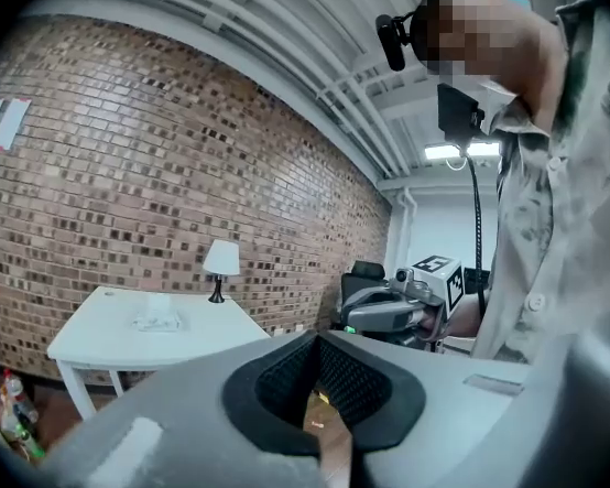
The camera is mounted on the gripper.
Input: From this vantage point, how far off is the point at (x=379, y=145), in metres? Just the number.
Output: 1.658
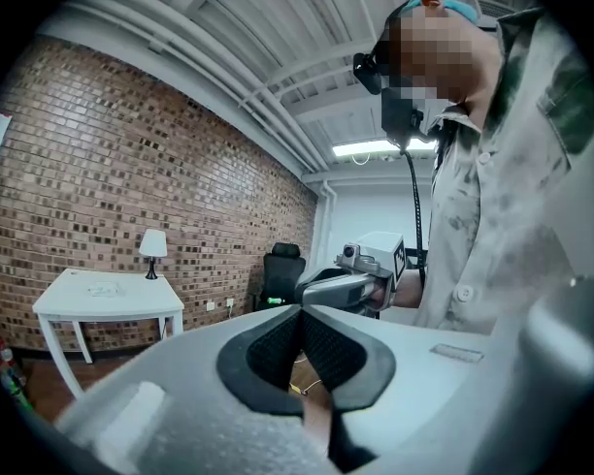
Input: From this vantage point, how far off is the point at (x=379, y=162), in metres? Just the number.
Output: 2.102
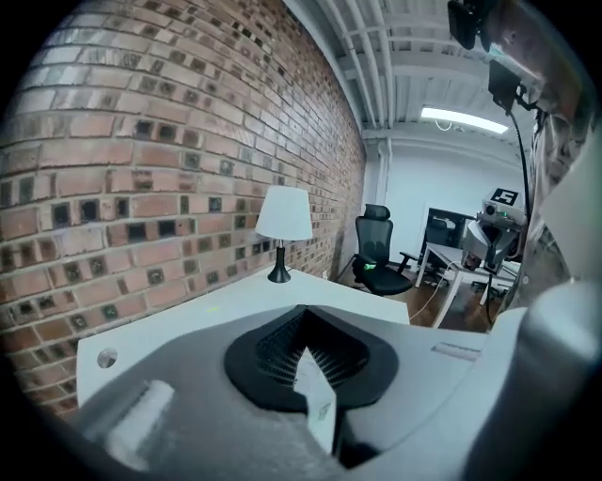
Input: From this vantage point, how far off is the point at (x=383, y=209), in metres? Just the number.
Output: 1.473
